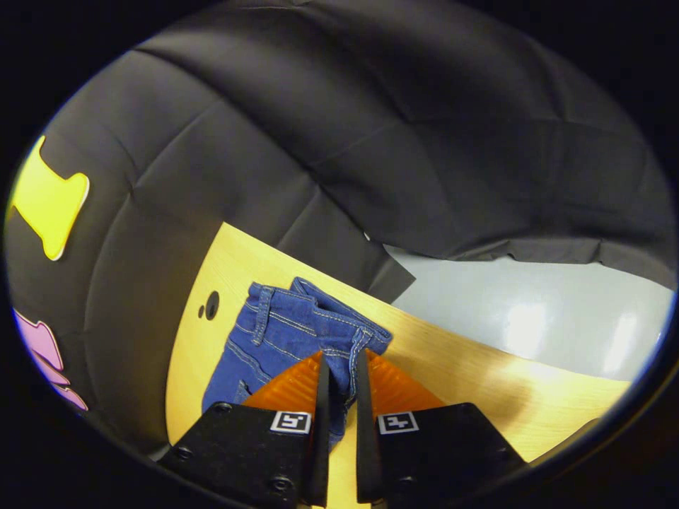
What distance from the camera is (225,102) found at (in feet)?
1.01

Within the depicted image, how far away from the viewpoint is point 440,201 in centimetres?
51.0

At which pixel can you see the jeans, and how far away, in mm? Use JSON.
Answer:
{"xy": [281, 336], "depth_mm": 172}

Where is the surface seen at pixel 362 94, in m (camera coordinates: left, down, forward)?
(-0.042, -0.331, 0.312)

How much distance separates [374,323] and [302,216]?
43.7 cm

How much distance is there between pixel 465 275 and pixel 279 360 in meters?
0.87

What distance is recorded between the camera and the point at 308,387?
89 millimetres

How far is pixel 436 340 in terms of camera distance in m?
0.13

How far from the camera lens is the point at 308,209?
1.793 feet

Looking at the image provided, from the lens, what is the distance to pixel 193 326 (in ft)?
1.02

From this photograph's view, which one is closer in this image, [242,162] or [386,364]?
[386,364]

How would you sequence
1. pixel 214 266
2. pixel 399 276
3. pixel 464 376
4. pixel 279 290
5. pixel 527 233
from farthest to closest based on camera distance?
1. pixel 399 276
2. pixel 527 233
3. pixel 214 266
4. pixel 279 290
5. pixel 464 376

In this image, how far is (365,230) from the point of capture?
705mm

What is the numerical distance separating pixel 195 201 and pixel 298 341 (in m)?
0.35

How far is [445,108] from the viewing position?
294mm

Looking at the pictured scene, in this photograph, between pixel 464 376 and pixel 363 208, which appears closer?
pixel 464 376

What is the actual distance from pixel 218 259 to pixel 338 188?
35.1 cm

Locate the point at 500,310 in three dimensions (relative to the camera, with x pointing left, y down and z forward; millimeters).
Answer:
(-631, 245, 696)
